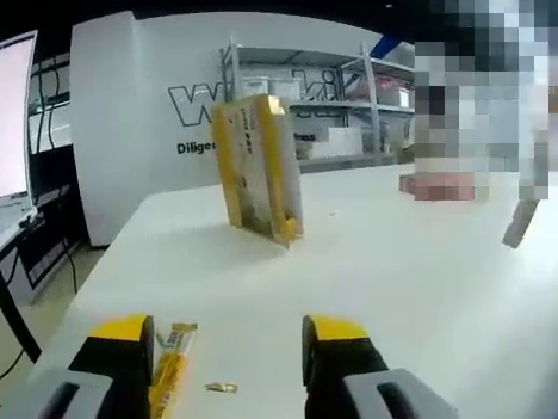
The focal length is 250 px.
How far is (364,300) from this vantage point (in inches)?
11.29

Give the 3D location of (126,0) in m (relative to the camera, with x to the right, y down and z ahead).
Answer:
(-1.461, -2.201, 1.572)

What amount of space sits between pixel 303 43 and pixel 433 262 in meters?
3.237

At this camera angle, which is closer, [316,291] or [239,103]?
[316,291]

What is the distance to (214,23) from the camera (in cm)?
226.6

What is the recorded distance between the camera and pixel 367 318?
0.256 meters

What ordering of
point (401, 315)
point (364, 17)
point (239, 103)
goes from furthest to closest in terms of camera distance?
point (364, 17)
point (239, 103)
point (401, 315)

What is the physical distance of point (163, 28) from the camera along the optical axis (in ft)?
6.757

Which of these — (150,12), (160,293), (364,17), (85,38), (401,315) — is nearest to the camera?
(401,315)

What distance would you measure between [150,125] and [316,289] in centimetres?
261.6

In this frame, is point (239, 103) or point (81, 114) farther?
point (81, 114)

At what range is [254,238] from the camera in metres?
0.501

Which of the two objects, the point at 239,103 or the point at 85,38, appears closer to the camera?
the point at 239,103

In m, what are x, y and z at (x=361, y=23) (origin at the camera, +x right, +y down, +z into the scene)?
(1.356, -2.671, 2.825)

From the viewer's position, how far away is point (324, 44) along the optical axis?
2.843m

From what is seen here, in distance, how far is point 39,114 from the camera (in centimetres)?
188.5

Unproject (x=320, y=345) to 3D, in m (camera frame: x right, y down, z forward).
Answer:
(0.017, 0.051, 0.086)

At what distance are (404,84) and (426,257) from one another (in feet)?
12.513

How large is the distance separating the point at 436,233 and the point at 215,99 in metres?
2.639

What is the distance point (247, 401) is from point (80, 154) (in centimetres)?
279.5

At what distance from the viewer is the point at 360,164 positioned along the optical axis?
9.093 ft

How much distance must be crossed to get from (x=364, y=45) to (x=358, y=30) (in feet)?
2.899

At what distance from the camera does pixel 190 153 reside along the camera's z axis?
2.559 metres
